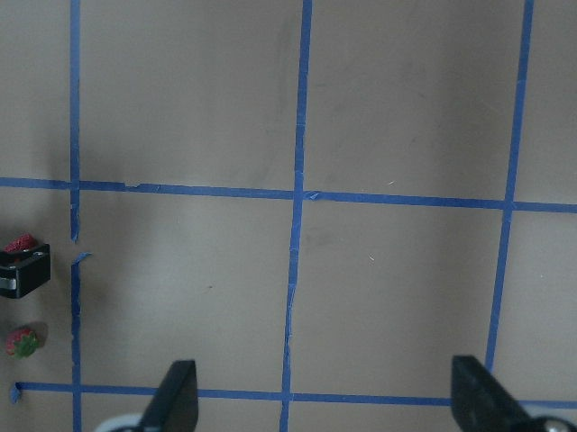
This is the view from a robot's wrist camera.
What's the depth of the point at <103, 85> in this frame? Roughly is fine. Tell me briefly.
About 442 mm.
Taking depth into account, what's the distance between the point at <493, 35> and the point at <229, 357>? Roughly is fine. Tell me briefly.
Close to 457 mm.
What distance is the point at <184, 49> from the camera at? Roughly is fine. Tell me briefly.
The depth is 440 mm.
